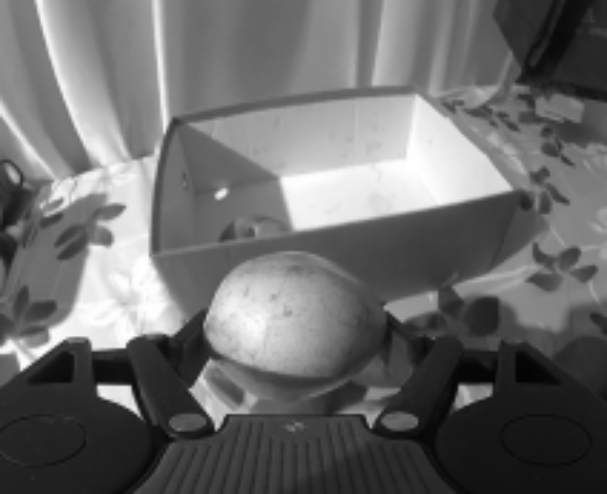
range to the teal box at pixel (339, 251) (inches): 9.5
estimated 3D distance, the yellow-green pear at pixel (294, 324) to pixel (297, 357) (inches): 0.4
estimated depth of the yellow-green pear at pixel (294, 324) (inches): 4.1
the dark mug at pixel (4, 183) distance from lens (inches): 16.3
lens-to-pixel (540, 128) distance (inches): 20.7
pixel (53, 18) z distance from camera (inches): 11.2
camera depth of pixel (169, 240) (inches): 10.7
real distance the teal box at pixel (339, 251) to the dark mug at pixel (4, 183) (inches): 21.0
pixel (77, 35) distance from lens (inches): 12.5
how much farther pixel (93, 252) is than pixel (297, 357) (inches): 10.4
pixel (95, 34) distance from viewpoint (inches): 13.1
